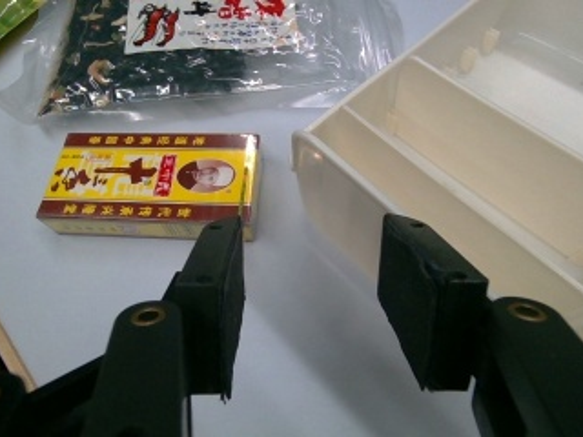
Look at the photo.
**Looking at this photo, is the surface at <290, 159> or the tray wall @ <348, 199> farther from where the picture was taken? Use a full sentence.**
Checking the surface at <290, 159> against the tray wall @ <348, 199>, the farther from the camera turns out to be the surface at <290, 159>.

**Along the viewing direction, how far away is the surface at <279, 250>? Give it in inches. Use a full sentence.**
In camera coordinates, the surface at <279, 250> has a depth of 8.7 in.

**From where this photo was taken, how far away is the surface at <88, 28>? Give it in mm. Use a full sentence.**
In this image, the depth of the surface at <88, 28> is roughly 279 mm.

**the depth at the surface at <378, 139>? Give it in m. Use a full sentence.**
The surface at <378, 139> is at a depth of 0.179 m.

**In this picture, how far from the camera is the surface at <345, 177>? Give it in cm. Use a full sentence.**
The depth of the surface at <345, 177> is 13.8 cm.

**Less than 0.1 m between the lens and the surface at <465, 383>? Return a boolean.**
true

